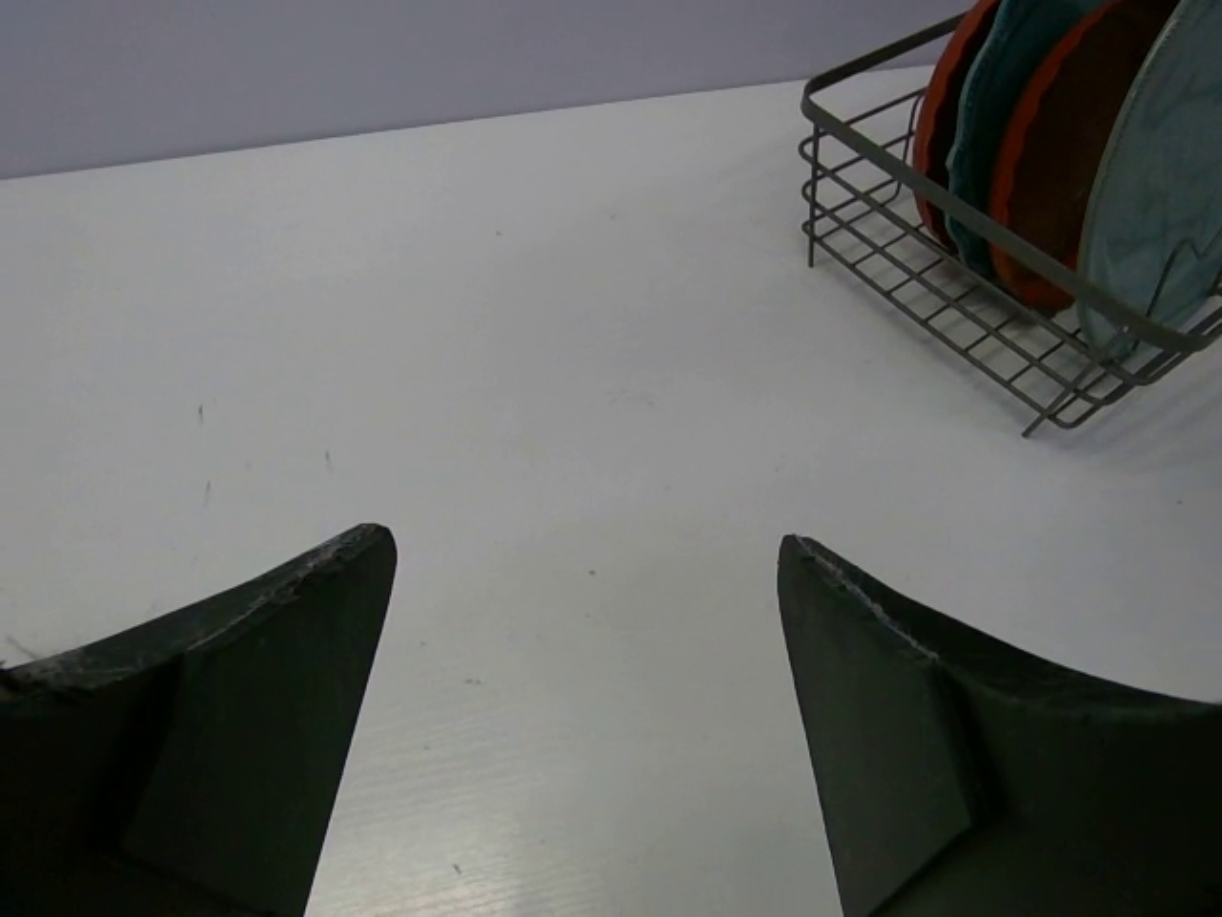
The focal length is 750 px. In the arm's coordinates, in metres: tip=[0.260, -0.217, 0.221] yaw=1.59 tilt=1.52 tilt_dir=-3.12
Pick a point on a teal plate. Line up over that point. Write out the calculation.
Teal plate: pixel (1152, 224)
Going straight down, the gripper lands at: (572, 797)
Gap right in the image: about 0.289 m
Gap up in the image: about 0.257 m
Image right, in the arm's axes = (cos(yaw), sin(yaw)) = (cos(1.59), sin(1.59)) = (-0.019, 1.000)
Image up, in the arm's axes = (-sin(yaw), cos(yaw)) = (-1.000, -0.019)
Move = gap right * image right + gap up * image up = 0.289 * (-0.019, 1.000) + 0.257 * (-1.000, -0.019) = (-0.262, 0.284) m
Goal = tip + move = (0.260, -0.217) + (-0.262, 0.284) = (-0.002, 0.067) m
Length of the move = sqrt((-0.262)^2 + 0.284^2) = 0.386 m
Already lined up (within 0.02 m)? 0.386 >= 0.02, so no
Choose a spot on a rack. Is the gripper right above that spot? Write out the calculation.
Rack: pixel (898, 268)
Going straight down, the gripper lands at: (572, 797)
Gap right in the image: about 0.208 m
Gap up in the image: about 0.337 m
Image right, in the arm's axes = (cos(yaw), sin(yaw)) = (cos(1.59), sin(1.59)) = (-0.019, 1.000)
Image up, in the arm's axes = (-sin(yaw), cos(yaw)) = (-1.000, -0.019)
Move = gap right * image right + gap up * image up = 0.208 * (-0.019, 1.000) + 0.337 * (-1.000, -0.019) = (-0.341, 0.202) m
Goal = tip + move = (0.260, -0.217) + (-0.341, 0.202) = (-0.081, -0.015) m
Length of the move = sqrt((-0.341)^2 + 0.202^2) = 0.396 m
Lined up (within 0.02 m)? 0.396 >= 0.02, so no
